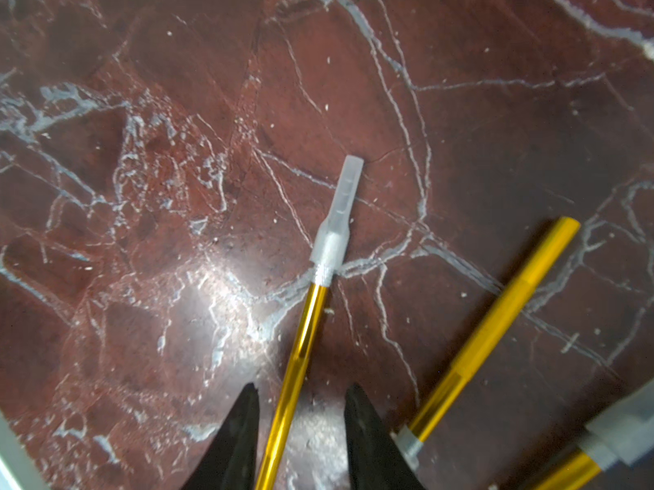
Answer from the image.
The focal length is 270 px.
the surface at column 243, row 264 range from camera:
11.6 centimetres.
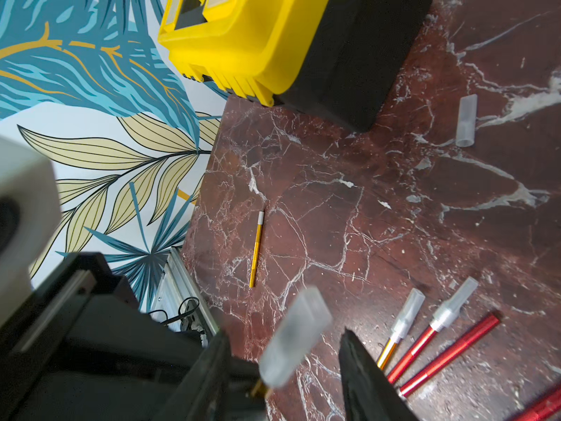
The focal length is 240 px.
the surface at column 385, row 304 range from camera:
22.8 centimetres.
